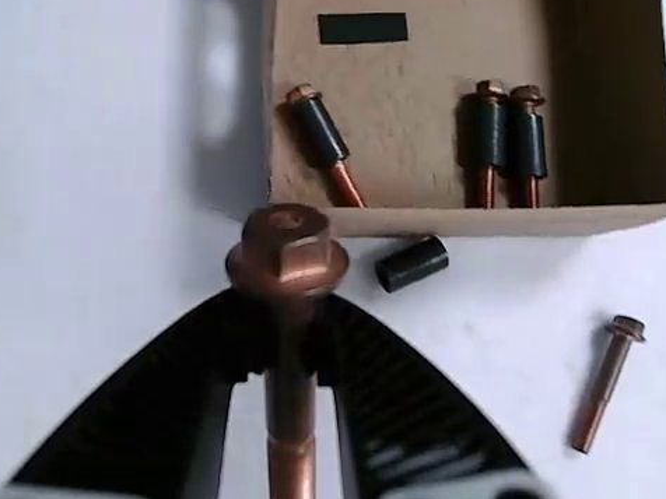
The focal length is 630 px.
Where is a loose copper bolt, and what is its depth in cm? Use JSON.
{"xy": [603, 382], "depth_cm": 32.2}
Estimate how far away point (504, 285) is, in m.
0.334
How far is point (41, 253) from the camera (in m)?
0.303
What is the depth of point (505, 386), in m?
0.323
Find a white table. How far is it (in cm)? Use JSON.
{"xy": [35, 158], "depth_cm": 31.3}
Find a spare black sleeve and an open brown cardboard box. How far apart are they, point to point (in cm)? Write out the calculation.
Spare black sleeve: at (412, 263), depth ≈ 31.3 cm
Open brown cardboard box: at (470, 217), depth ≈ 27.5 cm
Difference across the image ≈ 3.0 cm
Depth difference = 31.3 − 27.5 = 3.8 cm
Total distance = √(difference across the image² + depth difference²) = √(3.0² + 3.8²) = 4.8 cm
